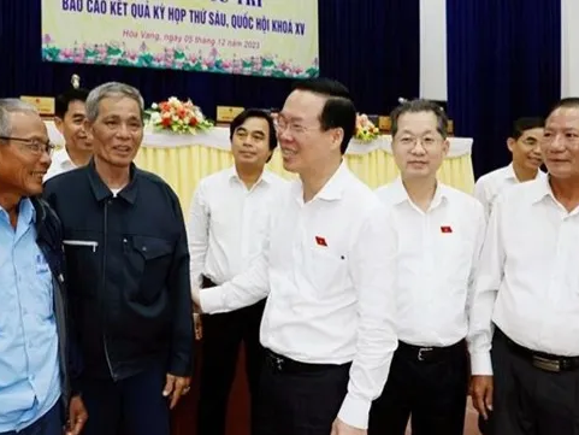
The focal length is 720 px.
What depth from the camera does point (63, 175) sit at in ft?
6.74

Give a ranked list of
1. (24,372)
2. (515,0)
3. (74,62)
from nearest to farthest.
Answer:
(24,372) → (74,62) → (515,0)

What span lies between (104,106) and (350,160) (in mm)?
4254

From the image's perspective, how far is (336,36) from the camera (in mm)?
9388

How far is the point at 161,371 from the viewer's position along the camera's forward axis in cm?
207

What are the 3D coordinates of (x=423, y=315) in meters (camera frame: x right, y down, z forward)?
(0.40, 0.29, 2.14)

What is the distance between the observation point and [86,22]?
23.7ft

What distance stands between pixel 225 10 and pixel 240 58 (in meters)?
0.56

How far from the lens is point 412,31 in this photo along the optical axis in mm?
10012

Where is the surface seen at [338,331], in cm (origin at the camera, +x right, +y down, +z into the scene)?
(12, 29, 182)

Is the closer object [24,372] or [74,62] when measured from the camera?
[24,372]

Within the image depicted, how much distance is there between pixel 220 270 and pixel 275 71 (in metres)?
5.88

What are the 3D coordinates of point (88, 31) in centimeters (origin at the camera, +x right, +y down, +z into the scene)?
(-206, -190, 729)

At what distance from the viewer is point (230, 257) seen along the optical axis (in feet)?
9.96

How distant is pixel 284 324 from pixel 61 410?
23.3 inches

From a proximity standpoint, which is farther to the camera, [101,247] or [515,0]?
[515,0]

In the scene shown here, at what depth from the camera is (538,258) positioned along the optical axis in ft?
6.75

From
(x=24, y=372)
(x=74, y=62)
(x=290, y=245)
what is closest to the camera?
(x=24, y=372)

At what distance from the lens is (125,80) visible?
7.86 m

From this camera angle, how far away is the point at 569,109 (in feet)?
6.75

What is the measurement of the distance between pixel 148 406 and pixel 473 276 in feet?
3.50

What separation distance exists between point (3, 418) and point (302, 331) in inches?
29.1
